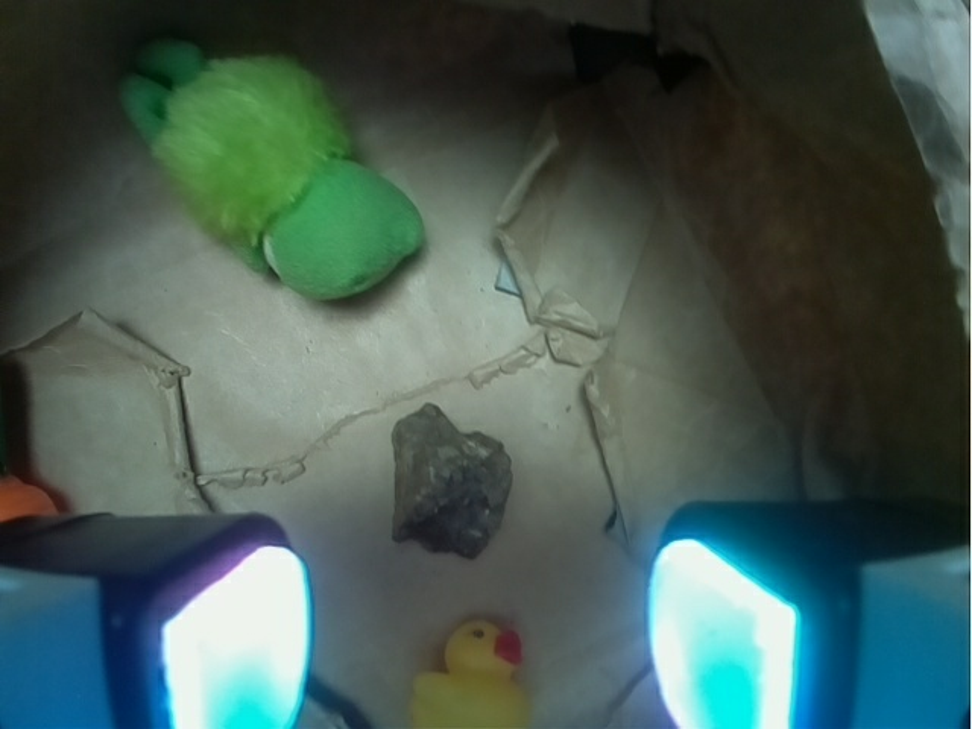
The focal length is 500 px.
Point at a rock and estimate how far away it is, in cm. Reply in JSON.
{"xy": [453, 477], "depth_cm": 12.0}
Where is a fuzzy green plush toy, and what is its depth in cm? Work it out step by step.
Pixel: (248, 135)
Edge pixels: (174, 41), (365, 289)
Size in the image = √((365 - 174)² + (289 - 41)²) = 313 px
True size ≈ 7.0 cm
Depth = focal length · true size / size in the image = 500 · 7.0 / 313 = 11.2 cm
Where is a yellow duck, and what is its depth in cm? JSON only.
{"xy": [477, 694], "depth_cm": 12.2}
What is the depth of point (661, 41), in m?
0.095
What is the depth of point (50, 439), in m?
0.130
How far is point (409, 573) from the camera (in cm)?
14.0
